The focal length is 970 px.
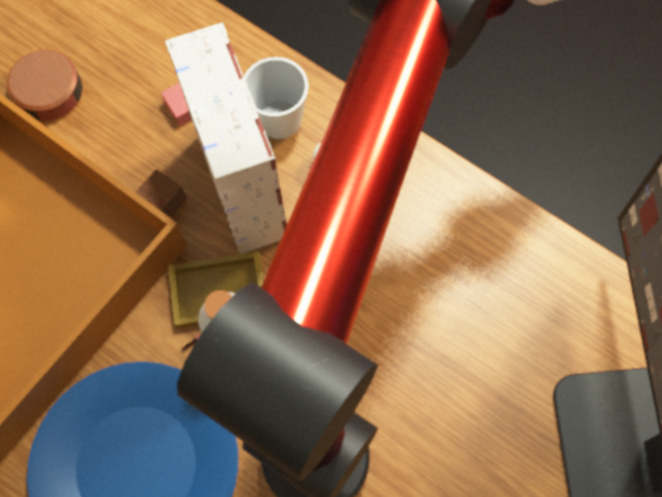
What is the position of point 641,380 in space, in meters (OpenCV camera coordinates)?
(0.349, 0.149, 1.076)

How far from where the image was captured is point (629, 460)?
1046 millimetres

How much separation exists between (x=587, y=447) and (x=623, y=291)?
0.192 m

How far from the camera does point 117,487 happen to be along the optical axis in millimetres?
1057

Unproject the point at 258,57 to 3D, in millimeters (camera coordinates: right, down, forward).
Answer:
(-93, -244, 1240)

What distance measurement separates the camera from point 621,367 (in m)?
1.092

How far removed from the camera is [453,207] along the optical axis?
3.817 feet

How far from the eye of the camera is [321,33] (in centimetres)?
223.0

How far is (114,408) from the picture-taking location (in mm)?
1085

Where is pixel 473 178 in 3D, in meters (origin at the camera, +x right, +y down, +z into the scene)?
(0.174, -0.086, 1.176)

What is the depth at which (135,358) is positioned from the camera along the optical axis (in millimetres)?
1110

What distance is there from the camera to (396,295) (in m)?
1.127

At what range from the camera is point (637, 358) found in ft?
3.592
